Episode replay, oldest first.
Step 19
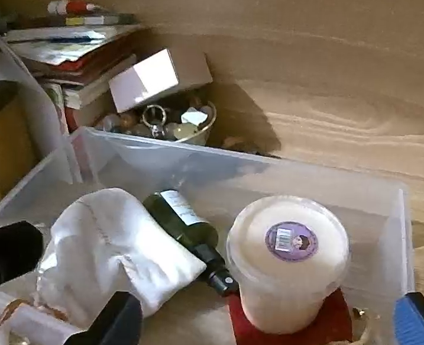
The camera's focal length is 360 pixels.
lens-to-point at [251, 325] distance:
8.4 inches.
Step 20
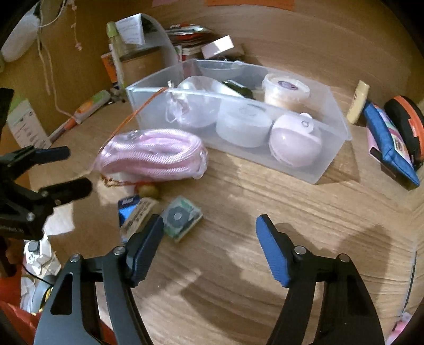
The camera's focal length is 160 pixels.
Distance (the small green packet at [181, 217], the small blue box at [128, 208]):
2.1 inches.
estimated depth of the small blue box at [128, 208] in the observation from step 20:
5.4 inches.
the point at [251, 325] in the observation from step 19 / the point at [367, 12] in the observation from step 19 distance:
10.4 inches.
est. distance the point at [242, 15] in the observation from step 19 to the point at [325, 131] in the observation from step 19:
5.5 inches.
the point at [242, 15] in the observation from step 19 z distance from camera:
12.5 inches.
